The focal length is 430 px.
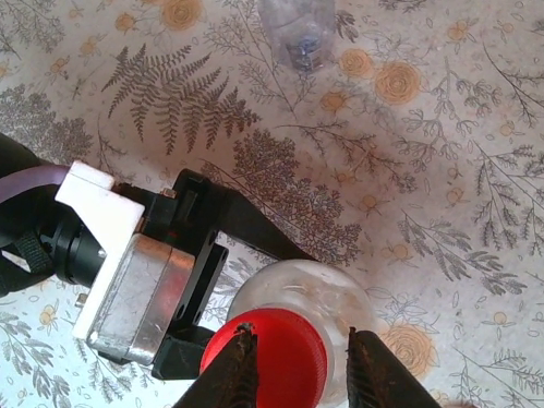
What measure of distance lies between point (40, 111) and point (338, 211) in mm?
303

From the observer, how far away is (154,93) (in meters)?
0.401

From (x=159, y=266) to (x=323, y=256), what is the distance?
211 mm

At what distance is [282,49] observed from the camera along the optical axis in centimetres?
33.8

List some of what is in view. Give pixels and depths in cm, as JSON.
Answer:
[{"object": "red cap", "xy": [274, 385], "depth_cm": 9.5}]

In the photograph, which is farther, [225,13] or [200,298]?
[225,13]

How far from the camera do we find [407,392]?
2.46 inches

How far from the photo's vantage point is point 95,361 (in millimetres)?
368

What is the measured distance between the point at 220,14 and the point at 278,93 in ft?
0.324

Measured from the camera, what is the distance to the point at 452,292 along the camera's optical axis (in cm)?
32.1

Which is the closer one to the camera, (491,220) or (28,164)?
(28,164)

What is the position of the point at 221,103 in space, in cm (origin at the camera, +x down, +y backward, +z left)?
(-9.0, -38.6, 4.5)

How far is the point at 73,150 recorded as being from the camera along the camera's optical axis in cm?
40.7

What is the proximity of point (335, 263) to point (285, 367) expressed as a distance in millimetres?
251

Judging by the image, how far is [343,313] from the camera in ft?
0.527

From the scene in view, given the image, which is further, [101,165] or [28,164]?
[101,165]

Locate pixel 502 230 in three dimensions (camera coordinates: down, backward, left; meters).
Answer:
(0.021, -0.321, -0.180)

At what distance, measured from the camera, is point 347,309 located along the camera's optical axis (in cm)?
16.4
